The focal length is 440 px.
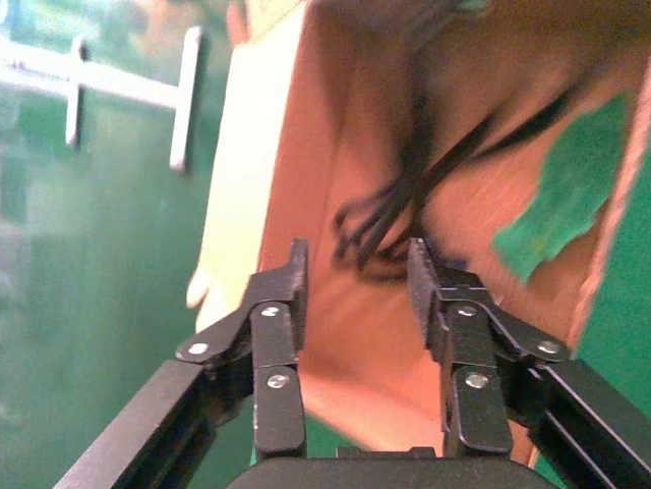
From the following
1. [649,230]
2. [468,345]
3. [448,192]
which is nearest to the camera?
[468,345]

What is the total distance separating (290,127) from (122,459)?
0.707ft

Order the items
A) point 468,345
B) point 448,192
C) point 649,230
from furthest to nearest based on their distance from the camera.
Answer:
point 448,192 > point 649,230 > point 468,345

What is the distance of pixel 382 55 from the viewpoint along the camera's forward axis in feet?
0.898

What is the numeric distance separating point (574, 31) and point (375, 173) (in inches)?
4.96

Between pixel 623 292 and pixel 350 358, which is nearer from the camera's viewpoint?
pixel 623 292

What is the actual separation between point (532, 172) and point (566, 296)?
2.56 inches

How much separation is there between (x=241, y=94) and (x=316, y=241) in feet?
0.441

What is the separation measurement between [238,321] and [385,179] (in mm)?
181

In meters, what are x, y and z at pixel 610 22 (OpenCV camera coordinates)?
(0.133, -0.103, 0.203)

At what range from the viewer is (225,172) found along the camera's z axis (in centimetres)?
36.2

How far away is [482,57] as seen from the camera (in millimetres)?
238

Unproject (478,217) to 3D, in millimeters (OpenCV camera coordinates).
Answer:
(84, -15, 242)

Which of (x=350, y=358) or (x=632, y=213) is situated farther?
(x=350, y=358)

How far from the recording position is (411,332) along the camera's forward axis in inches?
10.63

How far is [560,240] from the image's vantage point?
0.717ft

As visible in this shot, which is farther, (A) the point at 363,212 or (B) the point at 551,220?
(A) the point at 363,212

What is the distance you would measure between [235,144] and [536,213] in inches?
9.03

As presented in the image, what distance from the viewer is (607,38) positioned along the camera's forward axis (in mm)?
204

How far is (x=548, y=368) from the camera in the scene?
9.7 cm

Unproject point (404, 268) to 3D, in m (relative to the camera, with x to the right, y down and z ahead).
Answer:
(0.048, 0.015, 0.271)

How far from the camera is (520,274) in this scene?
0.231 metres

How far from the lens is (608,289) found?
0.692ft
